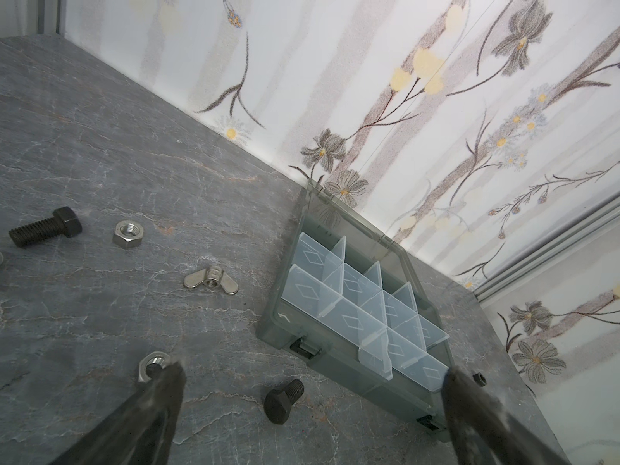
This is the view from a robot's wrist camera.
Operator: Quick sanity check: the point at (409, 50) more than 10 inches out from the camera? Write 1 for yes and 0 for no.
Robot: 1
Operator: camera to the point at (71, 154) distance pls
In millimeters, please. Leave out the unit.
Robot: 292
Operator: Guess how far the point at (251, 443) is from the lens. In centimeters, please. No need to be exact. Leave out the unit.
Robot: 22
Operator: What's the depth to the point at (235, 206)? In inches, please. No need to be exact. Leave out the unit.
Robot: 16
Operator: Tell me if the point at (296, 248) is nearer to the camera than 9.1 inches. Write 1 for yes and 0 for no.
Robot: 0
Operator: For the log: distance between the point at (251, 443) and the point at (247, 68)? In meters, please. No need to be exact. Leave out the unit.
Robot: 0.53
